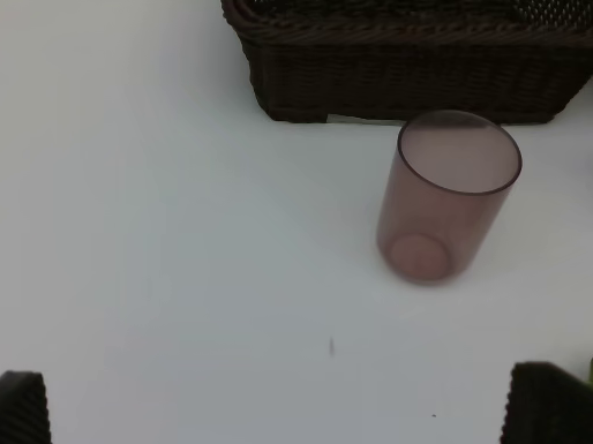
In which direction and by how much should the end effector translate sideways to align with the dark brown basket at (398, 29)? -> 4 in right
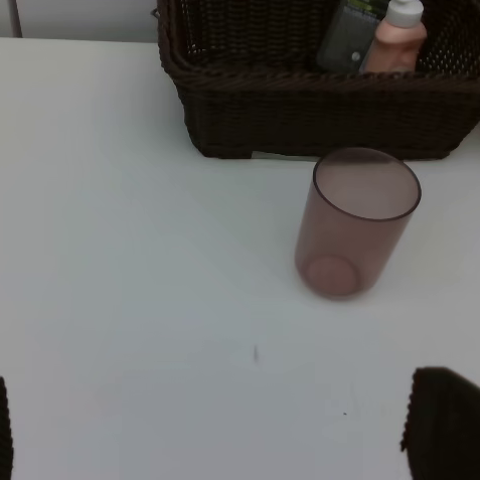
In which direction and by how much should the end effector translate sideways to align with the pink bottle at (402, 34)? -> 7 in right
